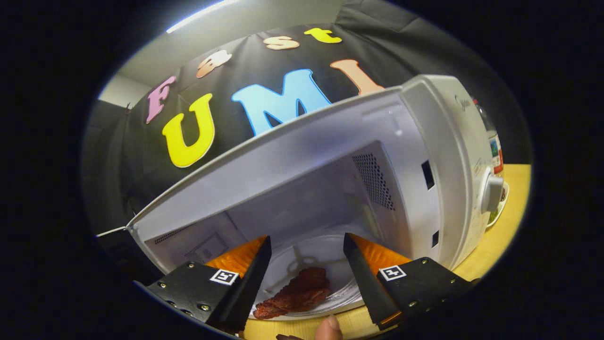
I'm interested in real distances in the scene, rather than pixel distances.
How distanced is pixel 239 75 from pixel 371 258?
0.809m

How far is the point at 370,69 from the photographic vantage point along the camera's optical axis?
0.523 metres

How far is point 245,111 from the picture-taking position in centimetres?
50.1

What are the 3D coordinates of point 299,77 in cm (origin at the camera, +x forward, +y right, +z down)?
(51.5, -3.2, -46.5)

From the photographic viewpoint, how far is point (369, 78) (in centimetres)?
52.8

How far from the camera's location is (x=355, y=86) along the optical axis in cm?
52.3

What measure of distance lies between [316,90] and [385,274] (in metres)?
0.634

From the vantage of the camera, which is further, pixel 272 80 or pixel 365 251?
pixel 272 80

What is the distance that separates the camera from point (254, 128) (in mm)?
501

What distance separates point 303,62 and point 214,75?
443 mm

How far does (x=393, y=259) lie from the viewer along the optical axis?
0.087 meters

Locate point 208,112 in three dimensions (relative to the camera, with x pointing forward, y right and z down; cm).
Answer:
(49.3, -41.1, -30.2)

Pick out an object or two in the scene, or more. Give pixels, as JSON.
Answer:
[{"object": "glass turntable", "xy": [330, 255]}, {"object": "open white microwave", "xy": [439, 156]}]

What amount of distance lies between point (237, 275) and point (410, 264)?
0.356 feet

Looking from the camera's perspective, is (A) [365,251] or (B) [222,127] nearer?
(A) [365,251]

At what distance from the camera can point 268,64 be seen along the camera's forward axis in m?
0.513

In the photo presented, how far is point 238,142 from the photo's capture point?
0.497 meters
